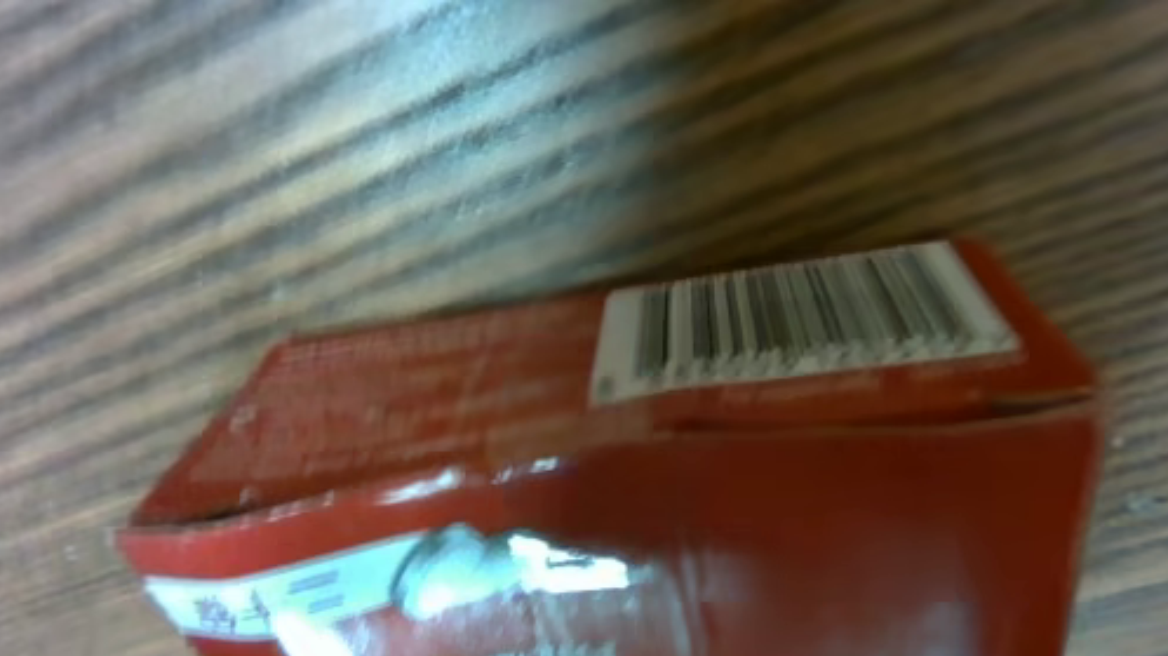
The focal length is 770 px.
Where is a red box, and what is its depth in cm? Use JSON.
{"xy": [602, 556], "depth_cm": 5.6}
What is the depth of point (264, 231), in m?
0.08
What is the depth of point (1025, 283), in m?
0.08
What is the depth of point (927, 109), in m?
0.07
